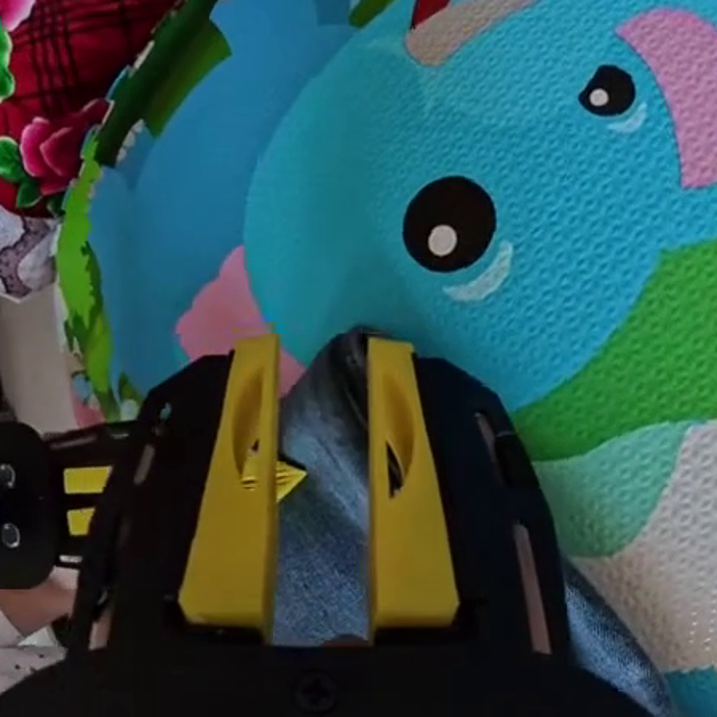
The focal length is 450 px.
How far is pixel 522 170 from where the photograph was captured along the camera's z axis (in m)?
0.233

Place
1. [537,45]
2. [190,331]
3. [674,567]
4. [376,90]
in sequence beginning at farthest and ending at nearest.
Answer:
[190,331], [376,90], [537,45], [674,567]

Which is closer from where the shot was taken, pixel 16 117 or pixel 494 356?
pixel 494 356

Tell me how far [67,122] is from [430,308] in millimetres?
534

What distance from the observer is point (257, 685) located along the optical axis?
4.5cm

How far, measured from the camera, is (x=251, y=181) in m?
0.348

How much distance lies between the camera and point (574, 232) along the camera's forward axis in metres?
0.218

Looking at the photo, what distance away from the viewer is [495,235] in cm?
24.2

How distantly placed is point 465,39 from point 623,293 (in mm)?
195

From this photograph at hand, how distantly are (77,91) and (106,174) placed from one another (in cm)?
11.9

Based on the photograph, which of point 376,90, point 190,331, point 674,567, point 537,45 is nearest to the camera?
point 674,567

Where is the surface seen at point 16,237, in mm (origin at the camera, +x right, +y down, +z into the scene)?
(-511, -183, 527)

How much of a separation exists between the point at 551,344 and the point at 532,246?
5.4 centimetres

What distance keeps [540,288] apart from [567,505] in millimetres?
114

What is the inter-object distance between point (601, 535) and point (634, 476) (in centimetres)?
3.4

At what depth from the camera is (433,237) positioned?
26.3 centimetres

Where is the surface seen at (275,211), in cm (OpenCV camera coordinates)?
(-6.4, -11.6, 33.3)

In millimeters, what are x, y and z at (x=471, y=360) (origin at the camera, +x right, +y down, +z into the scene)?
(65, 1, 251)

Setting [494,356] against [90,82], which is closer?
[494,356]

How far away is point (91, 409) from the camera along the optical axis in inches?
20.03

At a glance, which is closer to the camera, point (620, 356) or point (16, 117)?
point (620, 356)

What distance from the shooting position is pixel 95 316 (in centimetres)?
50.1

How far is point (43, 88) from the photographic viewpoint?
40.5 centimetres
